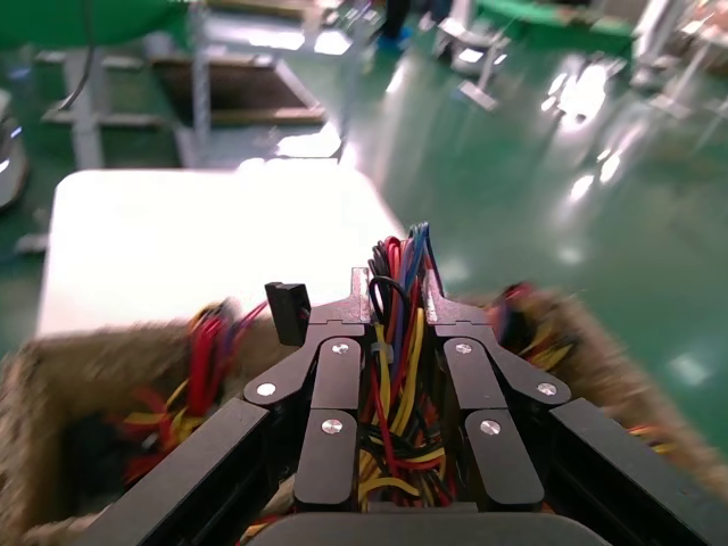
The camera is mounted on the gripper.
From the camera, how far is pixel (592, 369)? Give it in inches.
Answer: 15 inches
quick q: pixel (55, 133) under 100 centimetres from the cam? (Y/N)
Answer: N
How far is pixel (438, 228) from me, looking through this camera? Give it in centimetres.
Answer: 207 centimetres
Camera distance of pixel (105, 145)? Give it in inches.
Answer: 88 inches
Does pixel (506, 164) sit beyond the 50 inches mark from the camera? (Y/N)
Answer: Y
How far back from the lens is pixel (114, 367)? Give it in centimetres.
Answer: 30 centimetres
